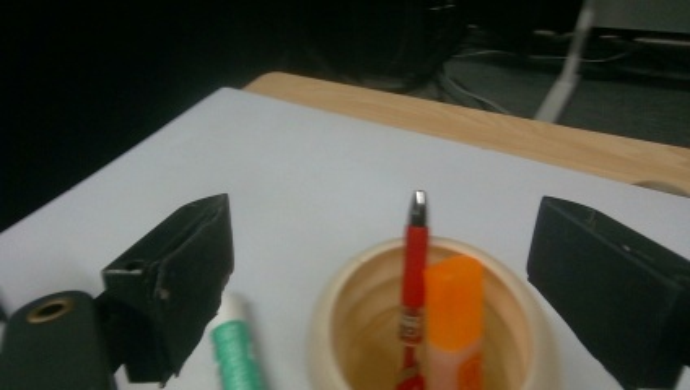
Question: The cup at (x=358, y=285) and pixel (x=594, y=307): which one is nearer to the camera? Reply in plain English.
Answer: Comparing the cup at (x=358, y=285) with pixel (x=594, y=307), the nearer to the camera is pixel (x=594, y=307).

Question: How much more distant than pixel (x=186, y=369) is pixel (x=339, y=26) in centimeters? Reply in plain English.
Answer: The additional distance from the camera to pixel (x=339, y=26), beyond pixel (x=186, y=369), is 117.7 centimetres.

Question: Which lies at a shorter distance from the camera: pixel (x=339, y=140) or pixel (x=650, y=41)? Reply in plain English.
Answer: In the depth comparison of pixel (x=339, y=140) and pixel (x=650, y=41), the closer one is pixel (x=339, y=140).

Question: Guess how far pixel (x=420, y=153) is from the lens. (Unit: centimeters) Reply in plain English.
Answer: From the lens, pixel (x=420, y=153) is about 36.9 centimetres away.

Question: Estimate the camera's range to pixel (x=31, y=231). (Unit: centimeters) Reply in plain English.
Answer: In this image, the depth of pixel (x=31, y=231) is roughly 36.7 centimetres.

